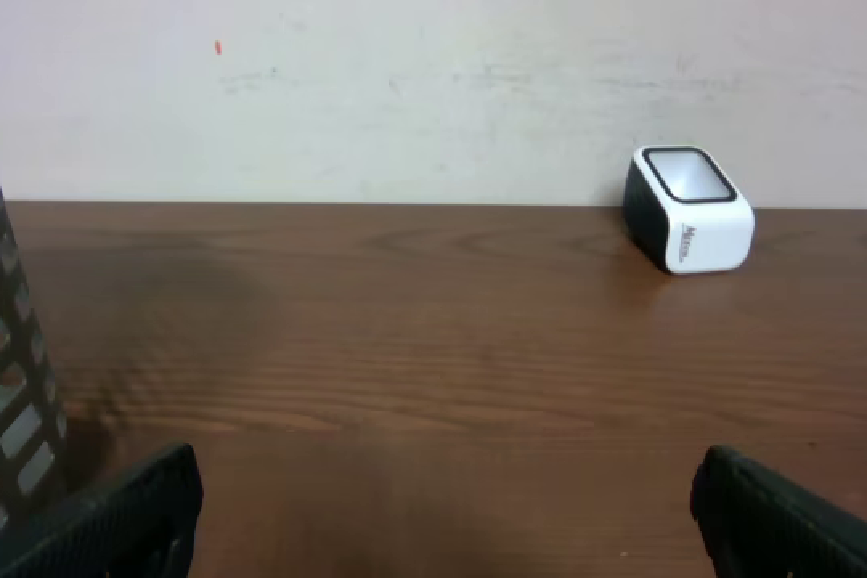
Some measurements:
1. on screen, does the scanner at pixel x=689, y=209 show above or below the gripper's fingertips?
The scanner at pixel x=689, y=209 appears above the gripper's fingertips in the frame.
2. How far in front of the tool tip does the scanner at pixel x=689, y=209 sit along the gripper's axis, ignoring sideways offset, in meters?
Roughly 0.372 meters.
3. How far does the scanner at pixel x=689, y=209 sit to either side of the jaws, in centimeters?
Something like 21.7 centimeters to the right.
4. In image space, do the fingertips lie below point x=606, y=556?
No.
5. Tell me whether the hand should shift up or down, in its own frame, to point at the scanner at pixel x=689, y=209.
Move down.
